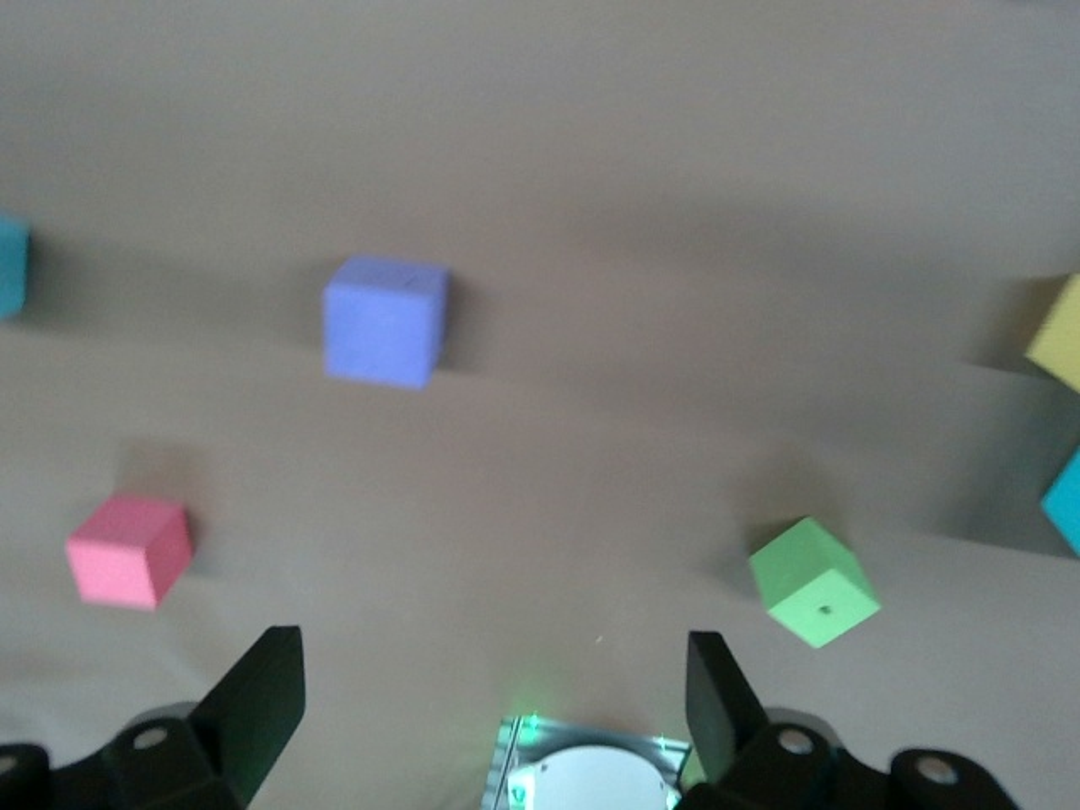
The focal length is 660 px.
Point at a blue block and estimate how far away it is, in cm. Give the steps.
Location: (12, 232)
Edge pixels: (14, 220), (14, 313)
Size in the image = 313 - 220 = 93 px
Physical size ≈ 6.4 cm
Distance from the camera = focal length × physical size / size in the image = 660 × 6.4 / 93 = 45.4 cm
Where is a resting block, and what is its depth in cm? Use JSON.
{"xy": [815, 589], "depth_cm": 47.7}
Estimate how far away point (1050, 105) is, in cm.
37.1
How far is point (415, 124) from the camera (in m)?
0.391
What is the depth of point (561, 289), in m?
0.437
